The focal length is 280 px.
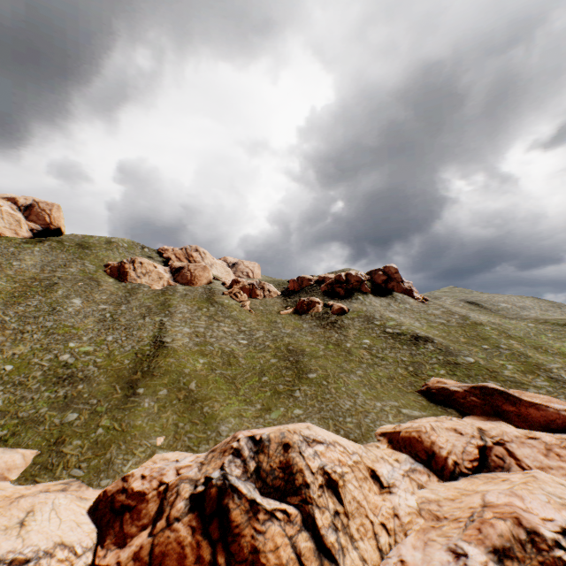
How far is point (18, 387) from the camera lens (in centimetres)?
3297

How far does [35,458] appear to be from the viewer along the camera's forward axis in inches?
961

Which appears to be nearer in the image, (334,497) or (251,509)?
(251,509)

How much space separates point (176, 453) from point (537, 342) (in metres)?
55.3

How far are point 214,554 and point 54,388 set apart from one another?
30.0 meters

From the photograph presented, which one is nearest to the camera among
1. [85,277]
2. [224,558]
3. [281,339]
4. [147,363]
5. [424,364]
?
[224,558]

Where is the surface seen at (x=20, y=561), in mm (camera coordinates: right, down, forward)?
(-12588, 13352, 13586)

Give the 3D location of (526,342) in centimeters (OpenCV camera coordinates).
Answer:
(3958, 970, 4597)

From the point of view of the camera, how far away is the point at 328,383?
35281mm

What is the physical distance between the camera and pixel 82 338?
43344 mm

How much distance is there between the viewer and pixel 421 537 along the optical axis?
16703 mm

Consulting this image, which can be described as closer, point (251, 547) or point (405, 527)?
point (251, 547)

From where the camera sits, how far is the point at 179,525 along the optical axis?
50.4 feet

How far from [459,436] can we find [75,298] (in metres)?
62.7

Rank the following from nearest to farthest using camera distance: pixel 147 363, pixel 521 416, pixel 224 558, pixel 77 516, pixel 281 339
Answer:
pixel 224 558, pixel 77 516, pixel 521 416, pixel 147 363, pixel 281 339

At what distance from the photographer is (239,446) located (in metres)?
19.1

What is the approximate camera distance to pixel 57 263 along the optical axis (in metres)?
66.0

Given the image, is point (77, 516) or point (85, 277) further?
point (85, 277)

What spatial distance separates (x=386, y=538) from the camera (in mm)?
16797

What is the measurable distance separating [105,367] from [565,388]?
5703 cm

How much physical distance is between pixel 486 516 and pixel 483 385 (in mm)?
19430

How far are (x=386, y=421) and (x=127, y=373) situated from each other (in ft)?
103

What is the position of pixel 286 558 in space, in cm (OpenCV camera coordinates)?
(15, 1360, 1397)
